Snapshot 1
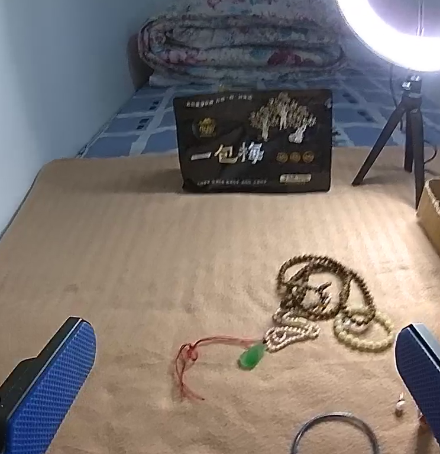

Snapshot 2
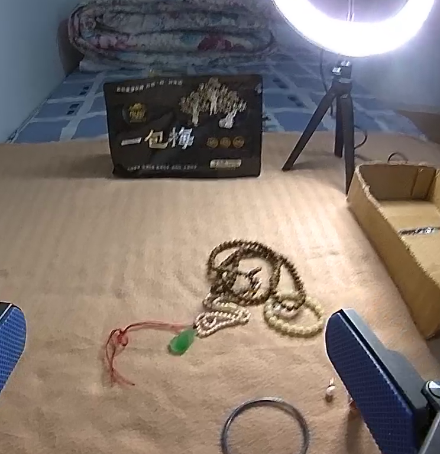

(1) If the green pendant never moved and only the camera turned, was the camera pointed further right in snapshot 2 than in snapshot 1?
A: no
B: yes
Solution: B
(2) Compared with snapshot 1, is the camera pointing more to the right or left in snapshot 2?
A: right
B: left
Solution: A
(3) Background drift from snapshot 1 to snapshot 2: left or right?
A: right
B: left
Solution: B
